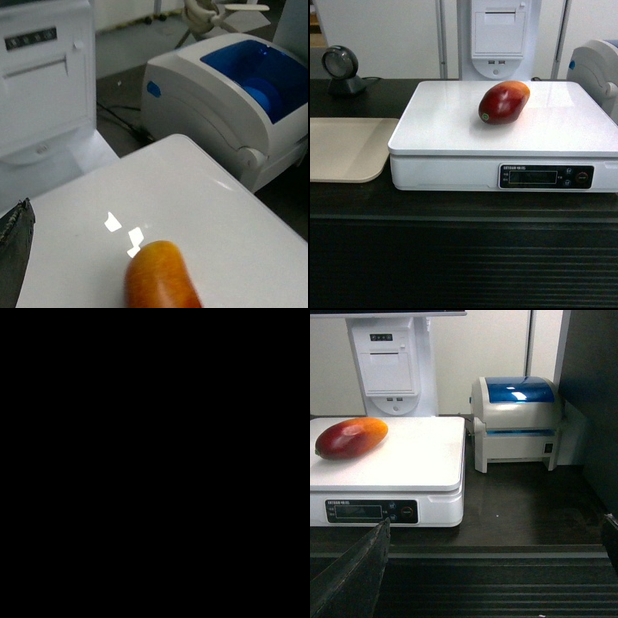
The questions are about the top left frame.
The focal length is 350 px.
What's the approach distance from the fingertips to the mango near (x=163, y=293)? 8.7 centimetres
